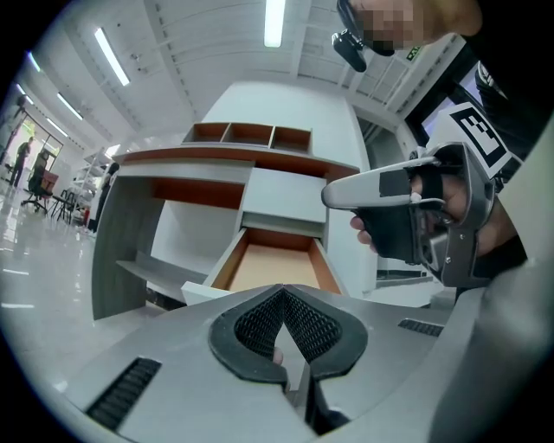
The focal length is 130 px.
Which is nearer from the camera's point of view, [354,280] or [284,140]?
[354,280]

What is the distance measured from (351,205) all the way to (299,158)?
263mm

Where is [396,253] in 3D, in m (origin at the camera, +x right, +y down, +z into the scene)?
(0.118, 0.034, 0.106)

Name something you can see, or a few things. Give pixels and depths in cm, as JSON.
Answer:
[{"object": "open drawer", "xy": [273, 269], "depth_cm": 27.3}]

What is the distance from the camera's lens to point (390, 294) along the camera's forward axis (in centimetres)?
69.1

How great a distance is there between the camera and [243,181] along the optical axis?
1.080 ft

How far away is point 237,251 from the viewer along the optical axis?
253 mm

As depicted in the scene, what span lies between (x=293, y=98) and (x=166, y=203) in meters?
1.54

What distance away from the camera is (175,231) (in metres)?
0.67

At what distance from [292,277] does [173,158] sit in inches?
19.91

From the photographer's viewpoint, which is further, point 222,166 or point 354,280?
point 354,280

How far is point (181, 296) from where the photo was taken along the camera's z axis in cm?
58.8

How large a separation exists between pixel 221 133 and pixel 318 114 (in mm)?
920

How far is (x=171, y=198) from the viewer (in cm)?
54.3

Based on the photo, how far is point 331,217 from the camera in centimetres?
76.8

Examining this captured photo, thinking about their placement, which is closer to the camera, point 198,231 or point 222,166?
point 222,166

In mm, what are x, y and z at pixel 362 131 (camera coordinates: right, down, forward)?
(1526, -1671, 1963)

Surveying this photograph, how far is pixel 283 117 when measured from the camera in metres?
0.98
